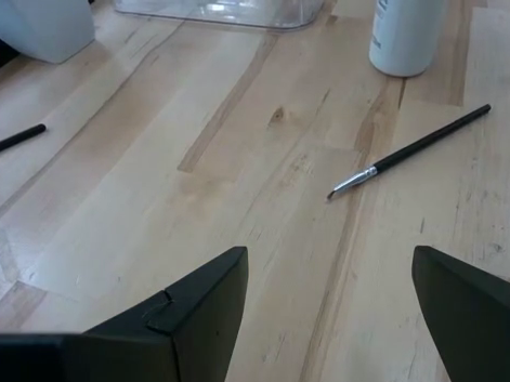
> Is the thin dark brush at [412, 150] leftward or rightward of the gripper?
right
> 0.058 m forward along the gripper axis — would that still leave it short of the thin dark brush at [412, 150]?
yes
